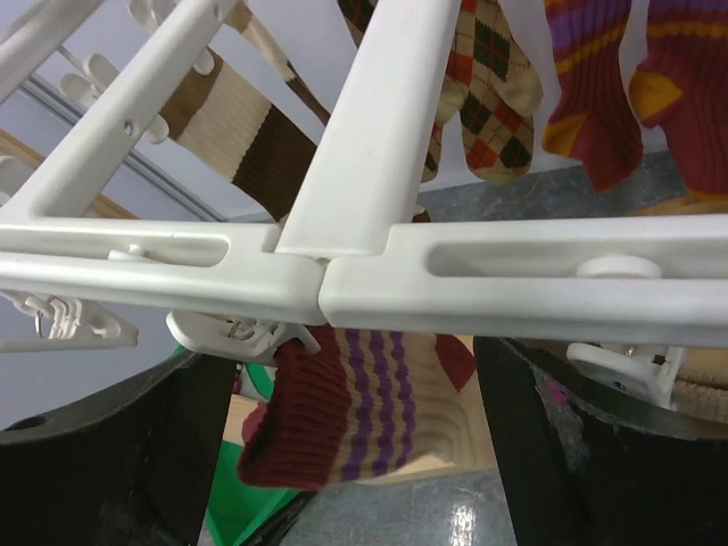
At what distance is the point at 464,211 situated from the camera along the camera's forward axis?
69.8 centimetres

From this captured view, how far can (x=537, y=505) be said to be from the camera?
98 millimetres

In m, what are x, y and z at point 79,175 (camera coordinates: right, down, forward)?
(-0.078, -0.027, 0.122)

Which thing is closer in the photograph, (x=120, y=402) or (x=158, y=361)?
(x=120, y=402)

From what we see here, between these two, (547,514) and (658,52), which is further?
(658,52)

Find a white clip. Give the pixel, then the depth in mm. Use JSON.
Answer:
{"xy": [221, 336], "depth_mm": 114}

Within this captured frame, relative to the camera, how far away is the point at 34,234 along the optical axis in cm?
10.6

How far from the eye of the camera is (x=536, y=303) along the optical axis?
66 millimetres

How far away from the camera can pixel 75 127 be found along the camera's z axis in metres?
0.134

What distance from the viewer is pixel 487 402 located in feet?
0.442

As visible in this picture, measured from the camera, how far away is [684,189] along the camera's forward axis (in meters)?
0.544

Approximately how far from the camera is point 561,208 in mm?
618

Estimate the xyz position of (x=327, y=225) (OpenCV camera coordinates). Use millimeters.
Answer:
(-7, -10, 88)

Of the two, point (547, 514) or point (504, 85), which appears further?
point (504, 85)

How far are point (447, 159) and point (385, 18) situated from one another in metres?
0.581

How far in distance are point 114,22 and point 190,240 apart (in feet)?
2.293

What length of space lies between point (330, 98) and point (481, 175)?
27.8cm

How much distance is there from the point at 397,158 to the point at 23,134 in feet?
2.930
